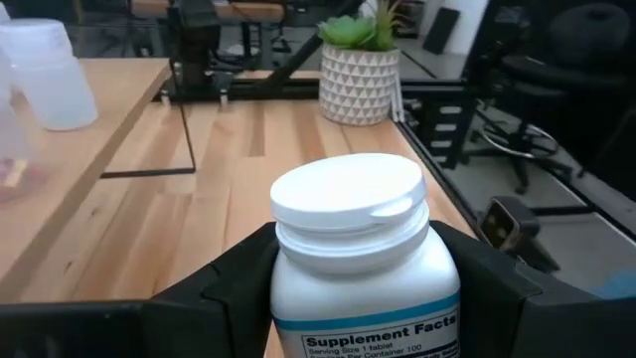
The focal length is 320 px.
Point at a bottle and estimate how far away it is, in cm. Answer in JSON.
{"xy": [365, 278], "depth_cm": 7.4}
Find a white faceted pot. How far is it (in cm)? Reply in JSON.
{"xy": [359, 76], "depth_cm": 52.5}
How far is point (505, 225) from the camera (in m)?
0.318
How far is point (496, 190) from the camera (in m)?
2.146
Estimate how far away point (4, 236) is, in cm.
13.7
